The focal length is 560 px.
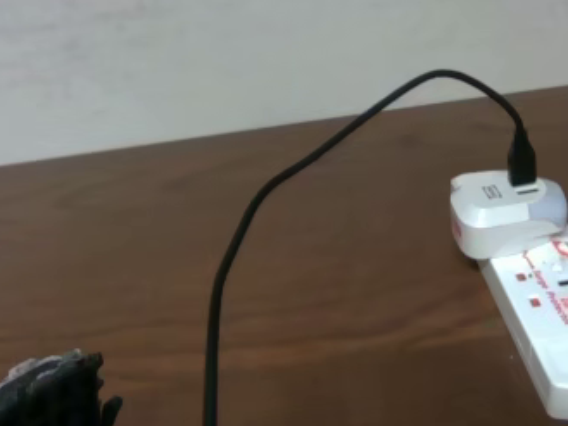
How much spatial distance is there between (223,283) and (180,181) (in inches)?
7.07

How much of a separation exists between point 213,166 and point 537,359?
378 mm

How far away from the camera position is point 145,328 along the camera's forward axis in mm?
383

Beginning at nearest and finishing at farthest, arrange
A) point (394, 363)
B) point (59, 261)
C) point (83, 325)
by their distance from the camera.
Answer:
point (394, 363)
point (83, 325)
point (59, 261)

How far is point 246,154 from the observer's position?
58.1 centimetres

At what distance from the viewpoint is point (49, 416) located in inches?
3.44

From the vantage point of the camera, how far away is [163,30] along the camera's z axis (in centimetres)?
58.0

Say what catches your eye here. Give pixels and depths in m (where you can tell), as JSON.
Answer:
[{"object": "cable", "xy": [214, 319]}, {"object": "socket", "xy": [565, 316], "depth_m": 0.284}]

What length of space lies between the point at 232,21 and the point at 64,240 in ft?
0.863

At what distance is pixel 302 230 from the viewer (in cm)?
44.2

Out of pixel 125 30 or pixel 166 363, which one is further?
pixel 125 30

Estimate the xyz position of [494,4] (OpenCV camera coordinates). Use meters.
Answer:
(0.218, -0.217, 0.549)

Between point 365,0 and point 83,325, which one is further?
point 365,0

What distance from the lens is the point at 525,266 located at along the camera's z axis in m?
0.324

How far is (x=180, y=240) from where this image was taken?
46.6cm

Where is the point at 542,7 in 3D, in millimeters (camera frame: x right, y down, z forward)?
(271, -216, 548)

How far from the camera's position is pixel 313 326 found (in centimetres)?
35.0

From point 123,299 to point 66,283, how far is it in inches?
2.27
